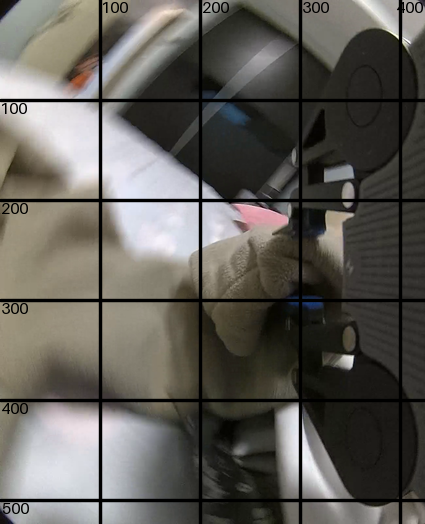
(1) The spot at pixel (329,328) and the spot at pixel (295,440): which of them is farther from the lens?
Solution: the spot at pixel (295,440)
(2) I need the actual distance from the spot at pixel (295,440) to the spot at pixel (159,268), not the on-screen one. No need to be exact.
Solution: approx. 186mm
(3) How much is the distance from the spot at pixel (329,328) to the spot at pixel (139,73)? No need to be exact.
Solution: approx. 2509mm
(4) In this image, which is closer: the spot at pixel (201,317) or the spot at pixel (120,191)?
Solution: the spot at pixel (201,317)
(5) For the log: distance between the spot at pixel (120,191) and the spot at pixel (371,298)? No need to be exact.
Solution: approx. 478mm
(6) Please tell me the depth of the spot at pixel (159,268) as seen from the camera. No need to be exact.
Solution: approx. 228mm
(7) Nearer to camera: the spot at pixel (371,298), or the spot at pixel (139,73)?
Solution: the spot at pixel (371,298)
